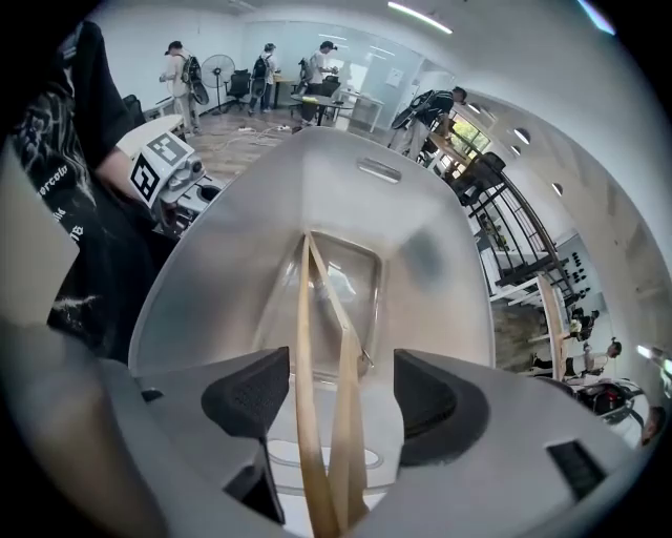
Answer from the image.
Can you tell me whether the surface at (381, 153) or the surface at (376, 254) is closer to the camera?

the surface at (381, 153)

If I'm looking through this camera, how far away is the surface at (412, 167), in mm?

204 mm

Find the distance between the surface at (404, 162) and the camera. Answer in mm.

201 mm

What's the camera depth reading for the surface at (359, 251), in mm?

405 mm

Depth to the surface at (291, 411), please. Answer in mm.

241 mm

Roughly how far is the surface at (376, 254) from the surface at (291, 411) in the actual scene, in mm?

405 mm

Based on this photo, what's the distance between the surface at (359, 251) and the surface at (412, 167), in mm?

235 mm

